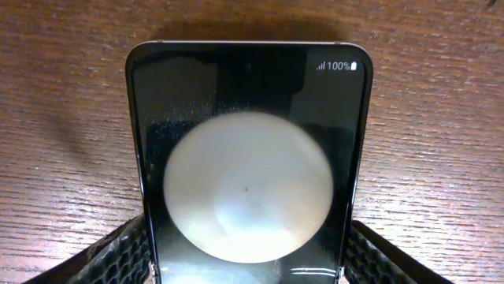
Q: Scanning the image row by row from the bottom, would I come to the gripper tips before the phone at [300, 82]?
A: yes
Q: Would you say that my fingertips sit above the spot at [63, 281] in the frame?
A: yes
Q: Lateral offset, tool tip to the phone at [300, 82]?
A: 14 mm right
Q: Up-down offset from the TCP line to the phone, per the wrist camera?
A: 56 mm up
